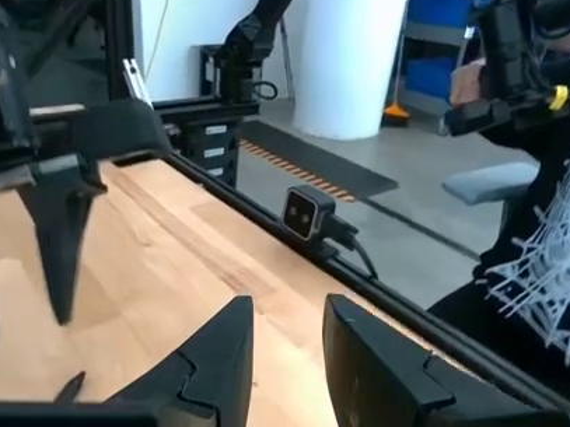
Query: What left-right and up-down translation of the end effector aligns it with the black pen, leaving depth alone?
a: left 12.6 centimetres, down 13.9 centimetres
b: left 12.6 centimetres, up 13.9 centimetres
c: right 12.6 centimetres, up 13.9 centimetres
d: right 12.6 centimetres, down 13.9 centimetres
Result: a: left 12.6 centimetres, down 13.9 centimetres
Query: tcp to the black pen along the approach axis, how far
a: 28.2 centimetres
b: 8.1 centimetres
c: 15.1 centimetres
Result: c: 15.1 centimetres
